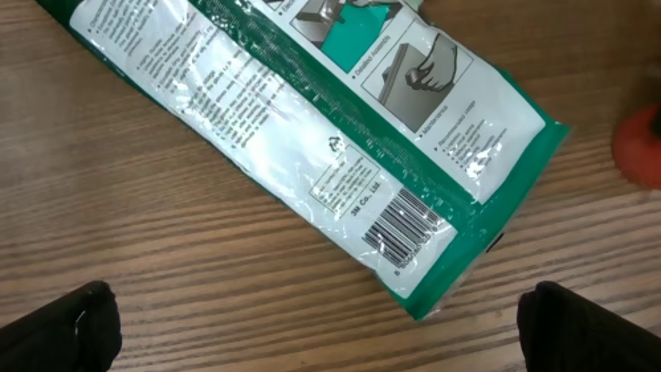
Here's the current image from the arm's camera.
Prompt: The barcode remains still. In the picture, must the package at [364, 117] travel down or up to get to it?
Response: down

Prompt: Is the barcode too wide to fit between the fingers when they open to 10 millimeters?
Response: yes

